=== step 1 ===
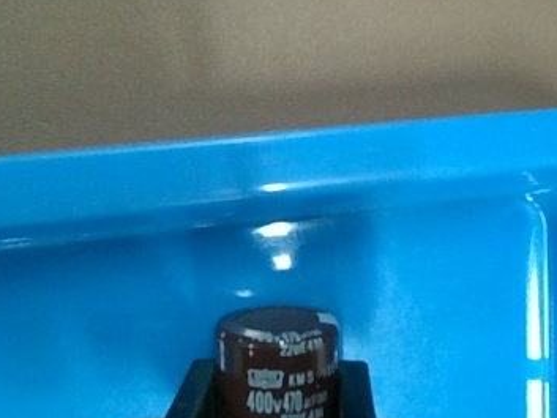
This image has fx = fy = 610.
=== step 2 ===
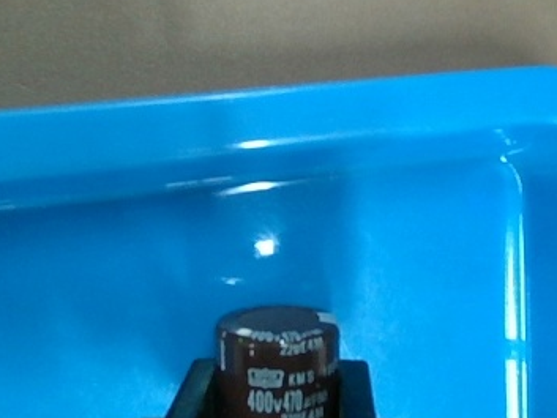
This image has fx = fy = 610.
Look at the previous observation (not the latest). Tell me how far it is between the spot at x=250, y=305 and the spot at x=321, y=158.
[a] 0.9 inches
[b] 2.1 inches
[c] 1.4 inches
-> [b] 2.1 inches
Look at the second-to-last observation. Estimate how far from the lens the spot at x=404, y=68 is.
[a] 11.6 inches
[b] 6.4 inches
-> [b] 6.4 inches
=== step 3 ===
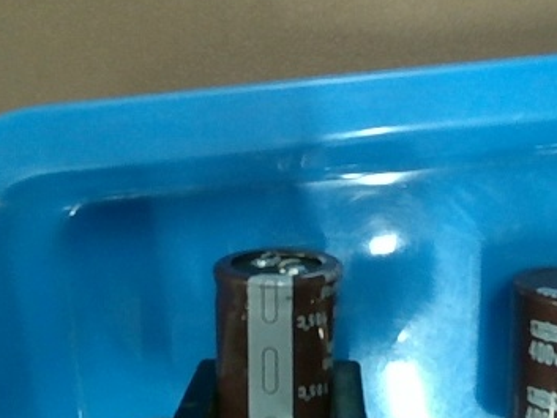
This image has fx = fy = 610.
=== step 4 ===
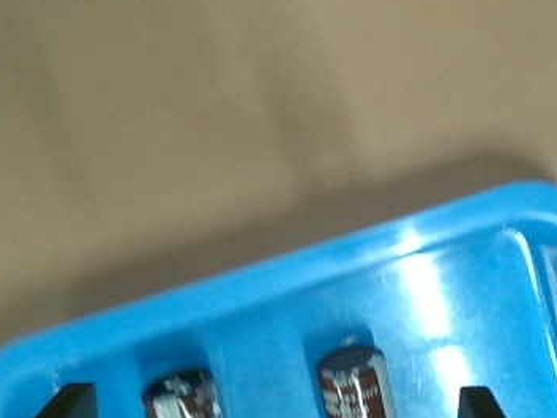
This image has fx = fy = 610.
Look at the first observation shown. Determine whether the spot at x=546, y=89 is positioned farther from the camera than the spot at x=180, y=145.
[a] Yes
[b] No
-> [a] Yes
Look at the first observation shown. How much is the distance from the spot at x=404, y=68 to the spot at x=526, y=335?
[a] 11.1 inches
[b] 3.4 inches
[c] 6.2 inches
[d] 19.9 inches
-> [b] 3.4 inches
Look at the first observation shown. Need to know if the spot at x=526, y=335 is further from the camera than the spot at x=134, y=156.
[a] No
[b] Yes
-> [b] Yes
